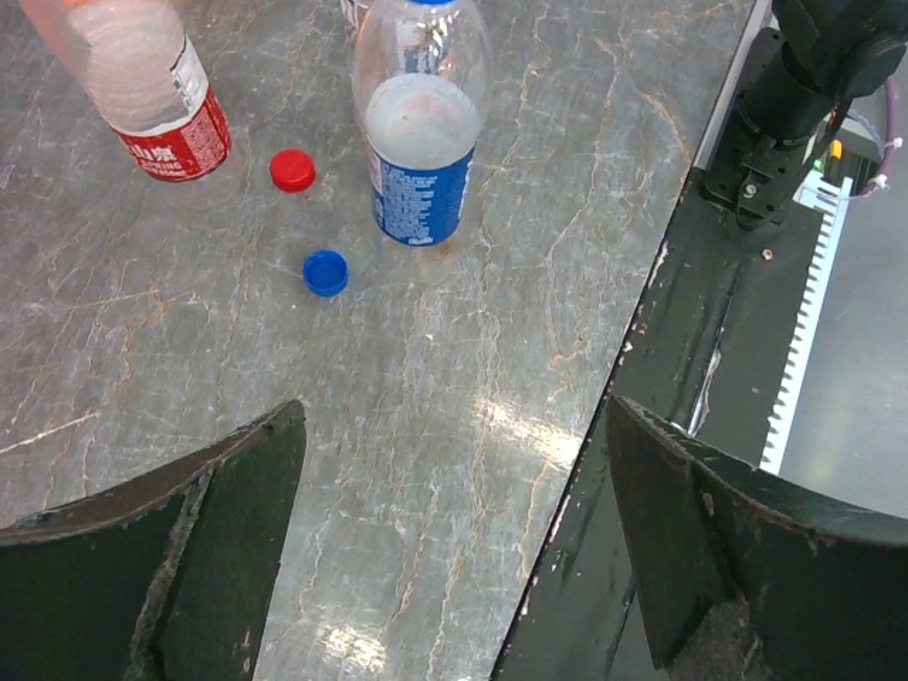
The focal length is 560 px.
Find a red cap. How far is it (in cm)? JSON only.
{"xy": [294, 173], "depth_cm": 40.5}
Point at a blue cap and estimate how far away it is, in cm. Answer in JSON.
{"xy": [327, 266], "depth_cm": 39.0}
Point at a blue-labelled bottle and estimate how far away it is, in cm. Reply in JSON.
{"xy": [423, 50], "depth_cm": 22.2}
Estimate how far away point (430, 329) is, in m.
0.387
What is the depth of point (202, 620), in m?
0.091
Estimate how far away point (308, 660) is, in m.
0.317
